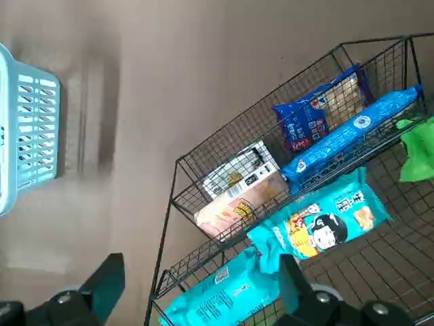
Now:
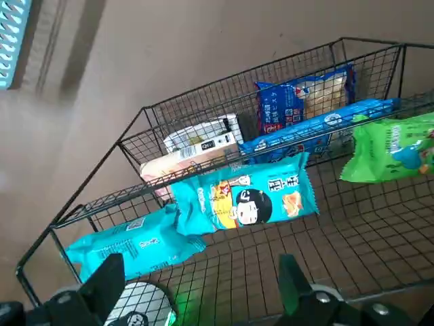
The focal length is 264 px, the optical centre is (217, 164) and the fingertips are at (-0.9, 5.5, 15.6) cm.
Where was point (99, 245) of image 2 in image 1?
[194, 304]
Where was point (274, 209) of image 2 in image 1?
[349, 227]
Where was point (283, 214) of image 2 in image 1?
[358, 230]
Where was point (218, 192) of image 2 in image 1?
[292, 226]
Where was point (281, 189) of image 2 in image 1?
[350, 208]
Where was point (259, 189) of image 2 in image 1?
[329, 213]
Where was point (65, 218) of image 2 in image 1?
[158, 287]
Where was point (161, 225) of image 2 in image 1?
[247, 270]
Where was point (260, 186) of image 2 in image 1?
[329, 210]
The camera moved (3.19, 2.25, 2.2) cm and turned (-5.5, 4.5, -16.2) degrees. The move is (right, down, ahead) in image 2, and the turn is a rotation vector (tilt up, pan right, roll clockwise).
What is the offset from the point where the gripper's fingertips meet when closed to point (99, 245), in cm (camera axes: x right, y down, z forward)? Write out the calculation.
Match in image 1: (194, 304)
Lens distortion: small
Without the rotation = (194, 304) rotated by (5.5, -4.5, 16.2) degrees = (141, 261)
Disparity in x = 141 - 99 = 42 px
Pixels from centre = 141 - 217 = -76 px
Depth = (focal length * move right - pixels from centre * move ahead) / disparity = (264 * 3.19 - (-76) * 2.2) / 42 = (842.16 - (-167.2)) / 42 = 1009.36 / 42 = 24.0 cm
Right of the camera ~ -10.9 cm
Down from the camera ~ 7.5 cm
Offset = (right, down, depth) - fingertips = (-10.9, 7.5, 24.0) - (-0.9, 5.5, 15.6) = (-10.0, 2.0, 8.4) cm
Between the fingers? no
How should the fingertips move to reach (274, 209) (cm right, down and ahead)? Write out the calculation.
Match in image 1: (349, 227)
Lens distortion: small
Without the rotation = (349, 227) rotated by (5.5, -4.5, 16.2) degrees = (304, 229)
Disparity in x = 304 - 274 = 30 px
Pixels from centre = 304 - 217 = 87 px
Depth = (focal length * move right - pixels from centre * move ahead) / disparity = (264 * 3.19 - 87 * 2.2) / 30 = (842.16 - 191.4) / 30 = 650.76 / 30 = 21.7 cm
Right of the camera = (x - centre x) * depth / focal length = (274 - 217) * 21.7 / 264 = 4.7 cm
Down from the camera = (y - centre y) * depth / focal length = (209 - 164) * 21.7 / 264 = 3.7 cm
Offset = (right, down, depth) - fingertips = (4.7, 3.7, 21.7) - (-0.9, 5.5, 15.6) = (5.6, -1.8, 6.1) cm
Between the fingers? no
